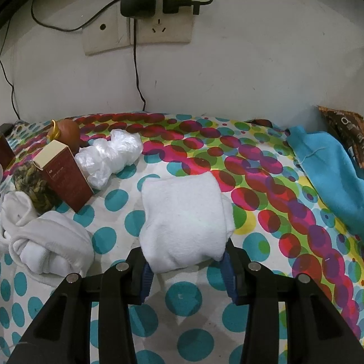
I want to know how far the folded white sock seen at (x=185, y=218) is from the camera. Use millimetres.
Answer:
88 millimeters
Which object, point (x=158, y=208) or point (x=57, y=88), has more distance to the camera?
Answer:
point (x=57, y=88)
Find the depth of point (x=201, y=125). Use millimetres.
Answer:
233 millimeters
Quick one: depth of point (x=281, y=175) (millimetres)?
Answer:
171 millimeters
